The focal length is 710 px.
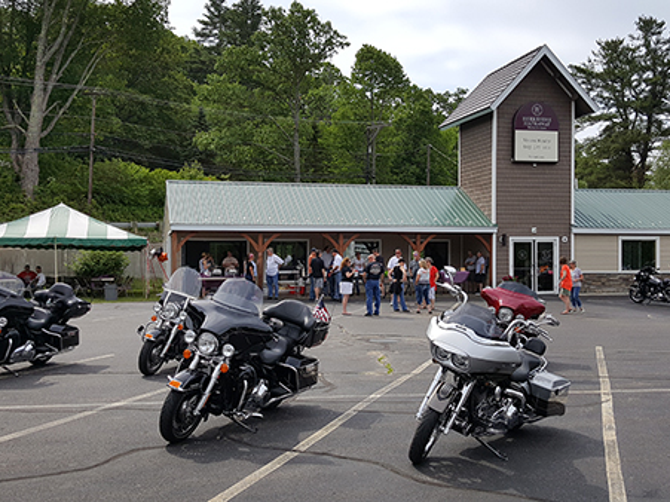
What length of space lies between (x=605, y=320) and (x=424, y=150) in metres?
34.1

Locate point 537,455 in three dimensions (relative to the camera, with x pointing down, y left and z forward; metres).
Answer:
(1.67, -1.65, 5.77)

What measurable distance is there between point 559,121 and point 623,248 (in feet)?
17.4

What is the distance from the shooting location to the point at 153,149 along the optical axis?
5336 cm

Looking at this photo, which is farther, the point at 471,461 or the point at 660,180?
the point at 660,180

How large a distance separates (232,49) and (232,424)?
128 ft

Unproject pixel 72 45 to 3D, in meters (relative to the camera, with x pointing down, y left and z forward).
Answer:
(-12.18, 15.57, 41.73)

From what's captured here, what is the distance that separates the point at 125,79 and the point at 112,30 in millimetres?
8674

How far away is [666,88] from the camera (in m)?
55.1

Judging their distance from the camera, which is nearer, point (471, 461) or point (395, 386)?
point (471, 461)

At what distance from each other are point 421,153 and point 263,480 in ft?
152

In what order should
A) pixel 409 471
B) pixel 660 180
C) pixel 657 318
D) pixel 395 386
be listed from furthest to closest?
pixel 660 180
pixel 657 318
pixel 395 386
pixel 409 471

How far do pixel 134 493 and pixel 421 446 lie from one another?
209 cm

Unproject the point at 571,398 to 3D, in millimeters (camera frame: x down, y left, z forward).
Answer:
(1656, -2646, 7911)

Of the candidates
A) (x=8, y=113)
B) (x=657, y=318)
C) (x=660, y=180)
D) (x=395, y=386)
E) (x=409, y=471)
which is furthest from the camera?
(x=660, y=180)

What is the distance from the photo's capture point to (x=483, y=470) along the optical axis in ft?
17.7

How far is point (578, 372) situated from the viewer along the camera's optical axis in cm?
967

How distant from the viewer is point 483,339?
554 centimetres

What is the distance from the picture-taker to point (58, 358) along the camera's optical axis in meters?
10.9

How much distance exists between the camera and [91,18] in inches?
1565

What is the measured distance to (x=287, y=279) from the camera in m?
25.4

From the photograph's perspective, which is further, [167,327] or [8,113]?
[8,113]

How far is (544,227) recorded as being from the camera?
83.1 ft
